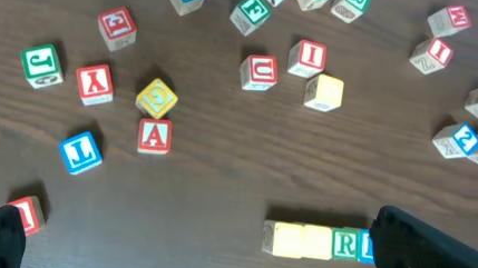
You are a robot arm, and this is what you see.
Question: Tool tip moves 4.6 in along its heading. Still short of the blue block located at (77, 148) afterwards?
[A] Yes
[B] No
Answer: [A]

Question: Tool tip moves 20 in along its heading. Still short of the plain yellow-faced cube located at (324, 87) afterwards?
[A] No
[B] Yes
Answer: [A]

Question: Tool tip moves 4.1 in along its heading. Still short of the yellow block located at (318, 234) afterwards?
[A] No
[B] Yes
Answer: [B]

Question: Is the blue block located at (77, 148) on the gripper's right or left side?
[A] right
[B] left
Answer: [B]

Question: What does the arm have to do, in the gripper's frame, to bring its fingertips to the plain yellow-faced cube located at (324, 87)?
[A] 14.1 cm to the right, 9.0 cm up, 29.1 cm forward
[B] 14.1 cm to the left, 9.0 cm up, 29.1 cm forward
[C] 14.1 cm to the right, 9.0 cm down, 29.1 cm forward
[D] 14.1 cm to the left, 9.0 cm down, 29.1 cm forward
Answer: [C]

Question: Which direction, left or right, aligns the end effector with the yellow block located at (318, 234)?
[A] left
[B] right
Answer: [B]

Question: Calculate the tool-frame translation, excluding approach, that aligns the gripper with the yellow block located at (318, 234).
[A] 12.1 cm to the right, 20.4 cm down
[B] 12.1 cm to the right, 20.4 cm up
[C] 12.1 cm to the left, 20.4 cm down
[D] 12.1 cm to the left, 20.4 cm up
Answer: [A]

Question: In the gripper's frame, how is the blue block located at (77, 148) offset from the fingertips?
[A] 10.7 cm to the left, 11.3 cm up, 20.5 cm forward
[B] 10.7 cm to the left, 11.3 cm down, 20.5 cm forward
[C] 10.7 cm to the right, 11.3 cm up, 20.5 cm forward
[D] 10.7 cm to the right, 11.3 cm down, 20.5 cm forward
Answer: [B]

